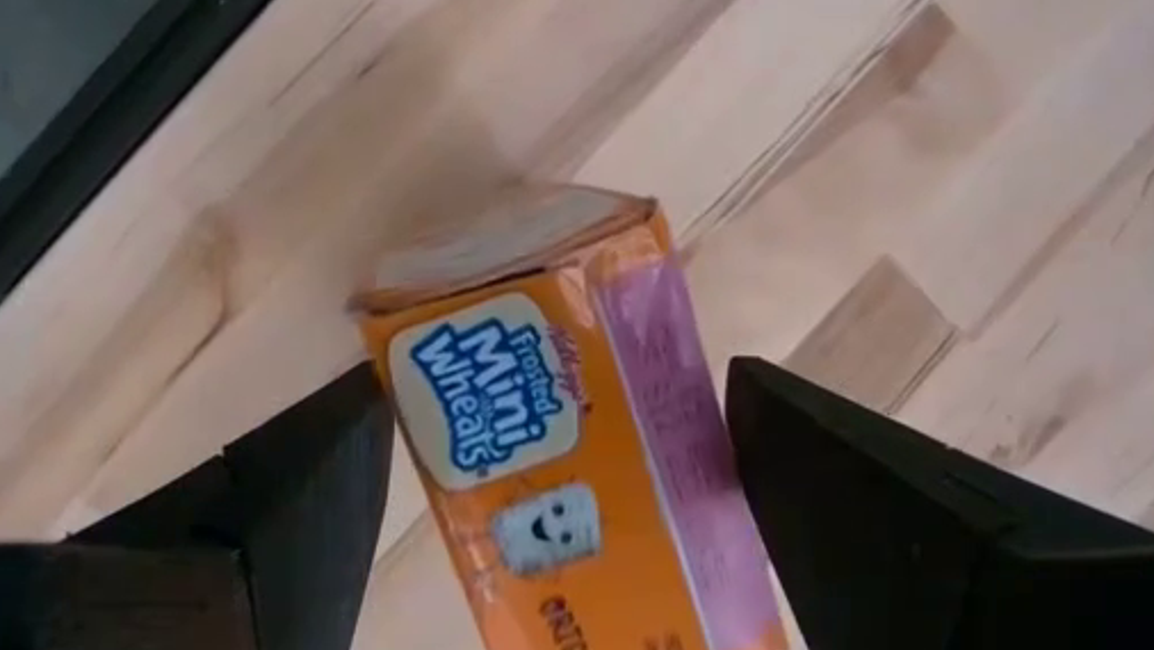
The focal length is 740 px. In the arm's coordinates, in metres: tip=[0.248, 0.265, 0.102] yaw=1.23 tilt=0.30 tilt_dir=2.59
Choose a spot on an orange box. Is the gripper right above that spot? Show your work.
Orange box: pixel (523, 313)
Spot straight below the gripper: (571, 387)
Error right in the image ≈ -0.008 m
Error up in the image ≈ 0.012 m
Image right, in the arm's axes = (cos(yaw), sin(yaw)) = (cos(1.23), sin(1.23)) = (0.334, 0.942)
Image up, in the arm's axes = (-sin(yaw), cos(yaw)) = (-0.942, 0.334)
Move = error right × image right + error up × image up = -0.008 × (0.334, 0.942) + 0.012 × (-0.942, 0.334) = (-0.014, -0.004) m
Target = tip + move = (0.248, 0.265) + (-0.014, -0.004) = (0.234, 0.261) m
Length of the move = √((-0.014)² + (-0.004)²) = 0.015 m
Lined up (within 0.02 m)? 0.015 < 0.02, so yes
